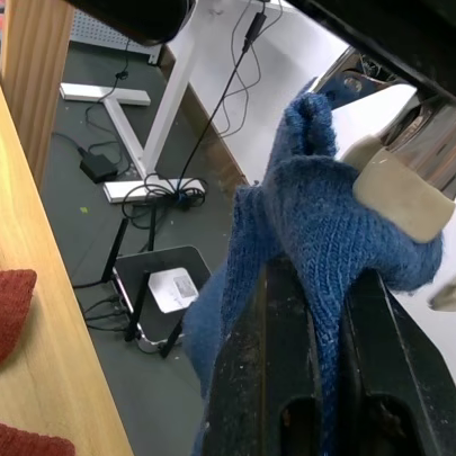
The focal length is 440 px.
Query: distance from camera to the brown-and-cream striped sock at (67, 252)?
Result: I can't find the brown-and-cream striped sock in this picture.
